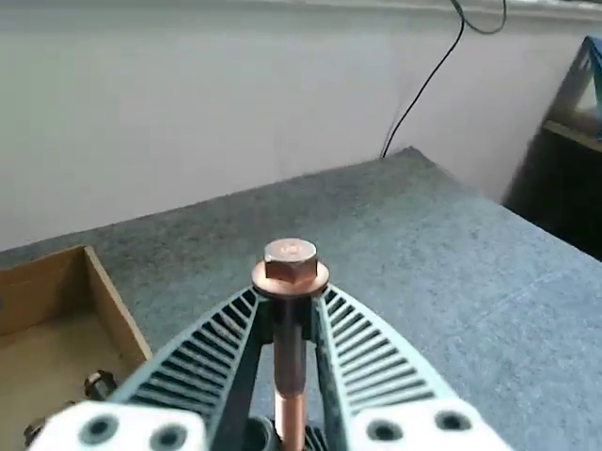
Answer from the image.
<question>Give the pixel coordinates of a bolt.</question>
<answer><289, 255></answer>
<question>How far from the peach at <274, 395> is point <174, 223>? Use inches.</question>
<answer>The camera can't see the peach from here.</answer>
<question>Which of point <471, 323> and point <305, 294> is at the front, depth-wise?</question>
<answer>Point <305, 294>.</answer>
